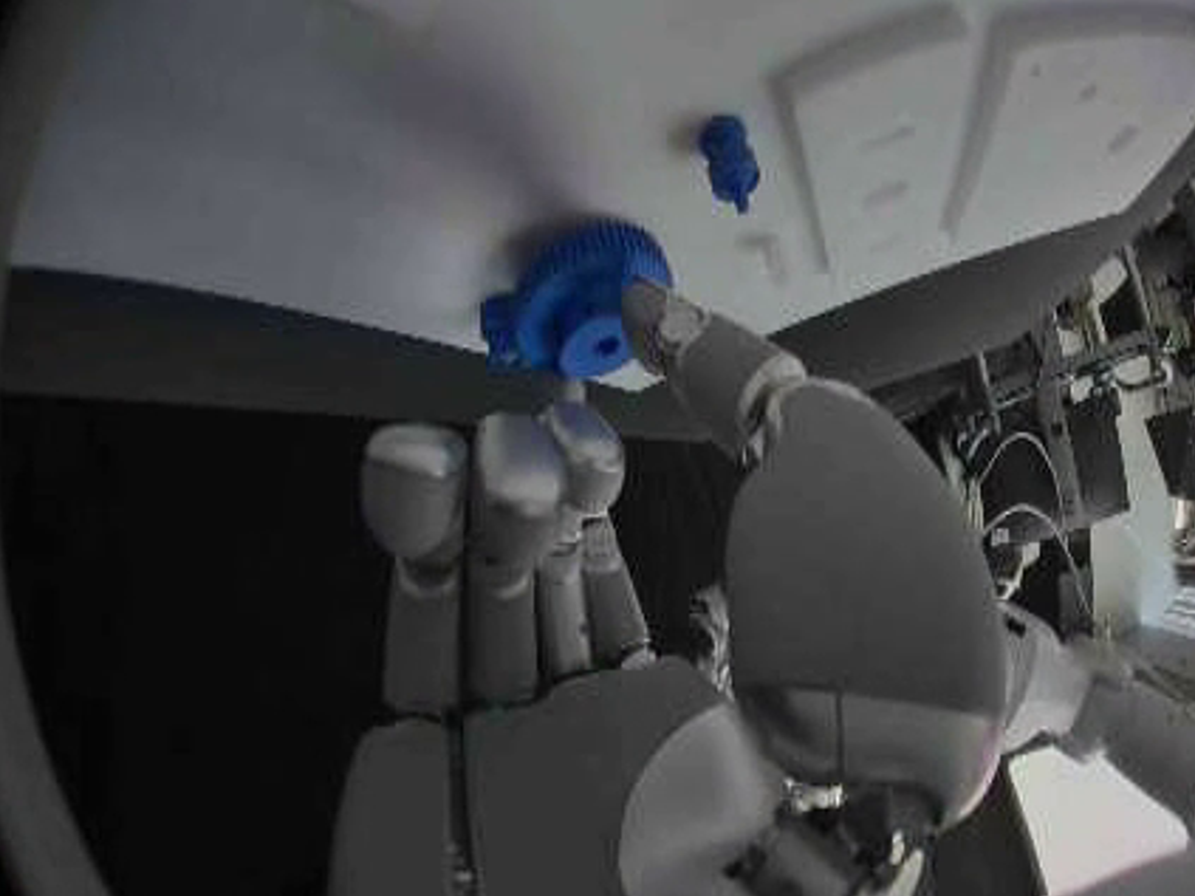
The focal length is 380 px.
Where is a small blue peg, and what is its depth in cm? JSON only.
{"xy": [730, 159], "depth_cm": 8.6}
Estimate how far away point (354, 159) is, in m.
0.068
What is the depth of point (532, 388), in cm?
25.8
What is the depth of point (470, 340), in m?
0.169
